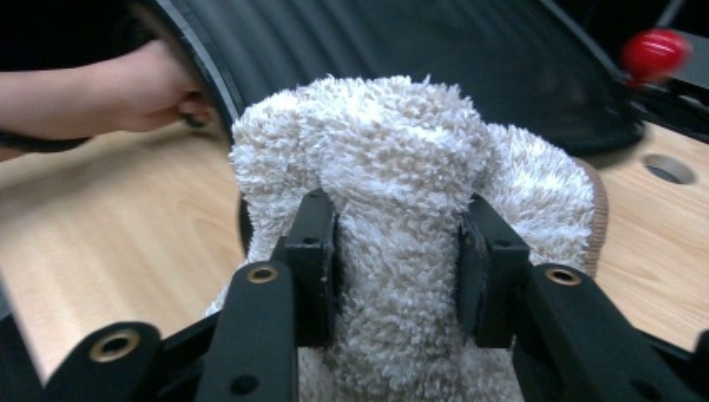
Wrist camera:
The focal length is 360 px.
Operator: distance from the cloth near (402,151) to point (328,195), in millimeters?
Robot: Around 23 mm, point to point.
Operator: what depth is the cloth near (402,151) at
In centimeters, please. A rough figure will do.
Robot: Approximately 9 cm.
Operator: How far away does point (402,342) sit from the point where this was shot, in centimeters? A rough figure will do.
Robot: It's roughly 9 cm from the lens.
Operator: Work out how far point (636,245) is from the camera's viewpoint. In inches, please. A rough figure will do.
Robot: Maybe 12 in.
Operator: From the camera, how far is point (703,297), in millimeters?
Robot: Depth: 275 mm.
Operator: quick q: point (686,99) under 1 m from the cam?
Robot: no
